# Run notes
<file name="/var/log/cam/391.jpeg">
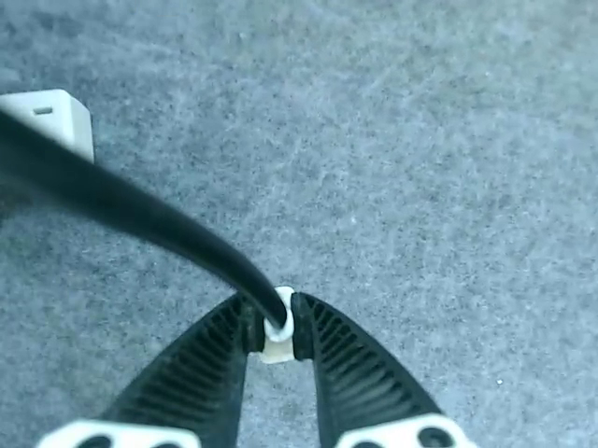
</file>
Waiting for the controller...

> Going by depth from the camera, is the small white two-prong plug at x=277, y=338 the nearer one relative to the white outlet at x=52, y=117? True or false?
true
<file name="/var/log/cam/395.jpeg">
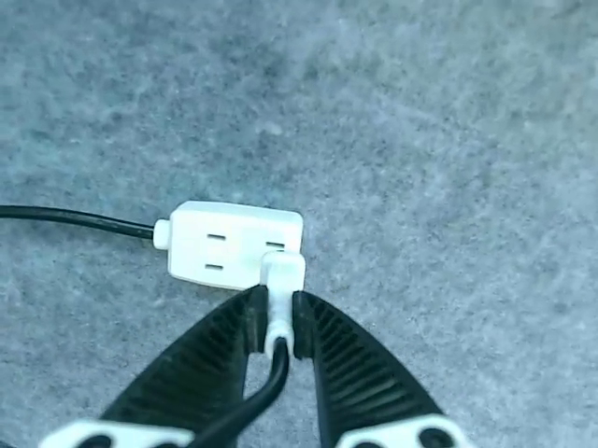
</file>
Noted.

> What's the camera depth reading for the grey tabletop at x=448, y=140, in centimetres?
15.8 centimeters
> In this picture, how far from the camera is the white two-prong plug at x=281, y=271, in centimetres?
14.2 centimeters
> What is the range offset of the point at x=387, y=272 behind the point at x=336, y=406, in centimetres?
9.0 centimeters
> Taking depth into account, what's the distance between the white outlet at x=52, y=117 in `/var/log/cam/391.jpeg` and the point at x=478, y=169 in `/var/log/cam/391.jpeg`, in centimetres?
16.8 centimeters
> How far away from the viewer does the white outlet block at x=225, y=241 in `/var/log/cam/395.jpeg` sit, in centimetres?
15.2 centimeters
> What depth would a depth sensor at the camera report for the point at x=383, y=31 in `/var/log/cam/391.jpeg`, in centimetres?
17.8 centimeters
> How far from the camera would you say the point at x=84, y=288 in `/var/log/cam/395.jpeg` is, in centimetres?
18.2 centimeters
